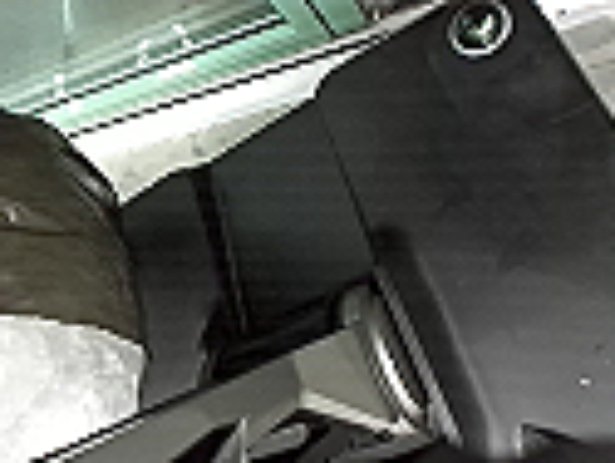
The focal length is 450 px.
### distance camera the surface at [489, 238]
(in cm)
About 38.4 centimeters.

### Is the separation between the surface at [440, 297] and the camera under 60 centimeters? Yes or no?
Yes.

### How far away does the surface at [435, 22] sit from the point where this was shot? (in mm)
About 427 millimeters.

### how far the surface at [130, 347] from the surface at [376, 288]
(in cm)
About 20.3 centimeters.

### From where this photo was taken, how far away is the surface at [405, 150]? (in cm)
About 43.2 centimeters.

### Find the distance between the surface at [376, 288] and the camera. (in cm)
About 39.2 centimeters.

